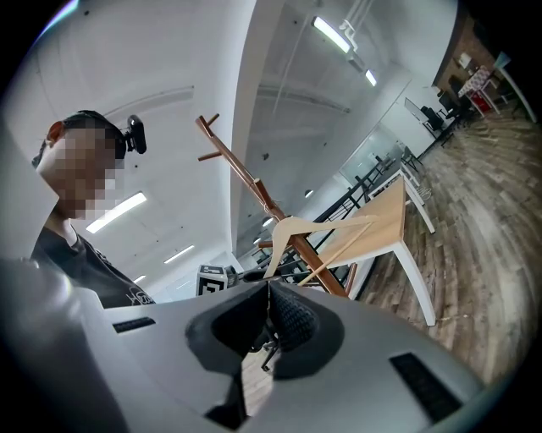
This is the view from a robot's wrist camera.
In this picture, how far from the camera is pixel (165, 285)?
430.2 centimetres

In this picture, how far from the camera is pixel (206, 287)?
22.3 centimetres

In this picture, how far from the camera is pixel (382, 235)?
55.4 centimetres

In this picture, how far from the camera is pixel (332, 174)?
724.5 centimetres

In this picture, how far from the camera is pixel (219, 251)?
551.2 centimetres

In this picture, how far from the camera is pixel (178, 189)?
276.1 centimetres

